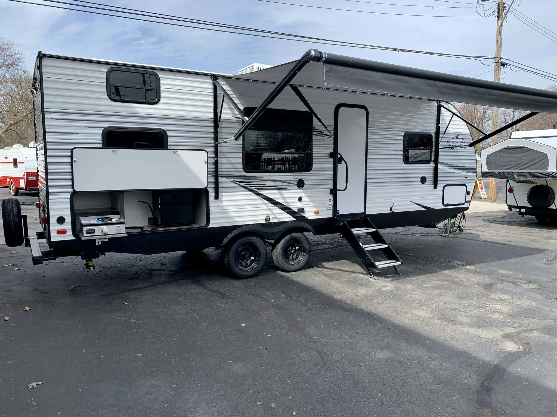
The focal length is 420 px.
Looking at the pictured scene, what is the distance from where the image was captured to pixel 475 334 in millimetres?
4680

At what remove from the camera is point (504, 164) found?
40.9ft

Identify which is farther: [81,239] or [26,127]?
[26,127]

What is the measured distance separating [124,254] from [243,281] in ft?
9.86

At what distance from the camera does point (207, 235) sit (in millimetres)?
6172

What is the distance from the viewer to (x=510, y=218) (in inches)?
547

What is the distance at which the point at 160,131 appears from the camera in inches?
224

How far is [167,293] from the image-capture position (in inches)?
234

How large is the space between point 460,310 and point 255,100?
4.10 meters

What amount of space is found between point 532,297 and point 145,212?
5630 millimetres

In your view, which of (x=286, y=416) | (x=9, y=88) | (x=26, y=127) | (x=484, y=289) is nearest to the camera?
(x=286, y=416)

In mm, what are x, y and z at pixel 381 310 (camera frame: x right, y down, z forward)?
(1295, 1292, 5344)

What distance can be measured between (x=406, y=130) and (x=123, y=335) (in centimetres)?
600

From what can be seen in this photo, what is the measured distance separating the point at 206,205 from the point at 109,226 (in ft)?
4.51

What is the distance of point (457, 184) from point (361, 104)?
9.54ft

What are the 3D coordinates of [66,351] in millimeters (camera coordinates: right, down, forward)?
(-2075, 1403, 4141)

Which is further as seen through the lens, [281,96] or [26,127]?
[26,127]

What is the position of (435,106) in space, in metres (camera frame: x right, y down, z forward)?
(3.04, -1.97, 8.20)

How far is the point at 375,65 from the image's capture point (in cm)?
518

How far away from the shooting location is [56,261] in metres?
7.58

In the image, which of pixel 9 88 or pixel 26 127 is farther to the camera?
pixel 26 127

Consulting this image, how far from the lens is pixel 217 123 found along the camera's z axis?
240 inches

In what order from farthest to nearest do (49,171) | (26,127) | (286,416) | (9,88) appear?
(26,127), (9,88), (49,171), (286,416)
